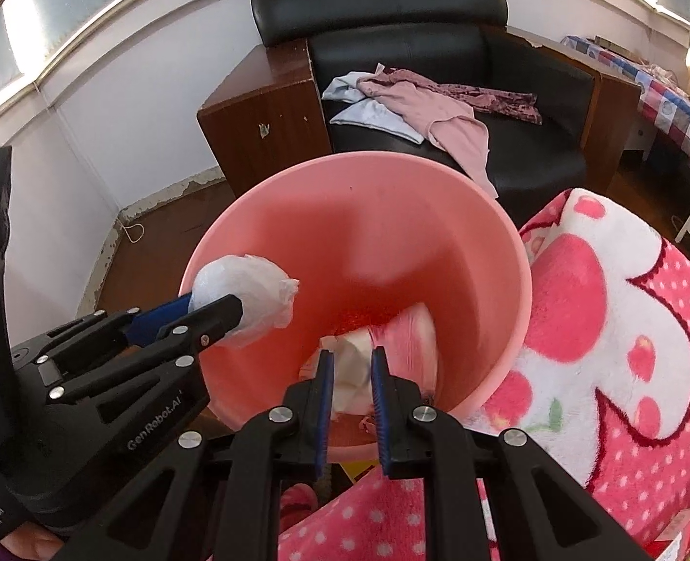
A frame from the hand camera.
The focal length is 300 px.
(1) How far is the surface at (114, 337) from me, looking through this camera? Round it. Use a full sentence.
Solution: The depth of the surface at (114, 337) is 12 cm.
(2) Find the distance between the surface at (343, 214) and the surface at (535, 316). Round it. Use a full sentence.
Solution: The straight-line distance between the surface at (343, 214) and the surface at (535, 316) is 18 cm.
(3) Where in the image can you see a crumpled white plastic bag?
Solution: (254, 281)
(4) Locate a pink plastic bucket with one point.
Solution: (351, 213)
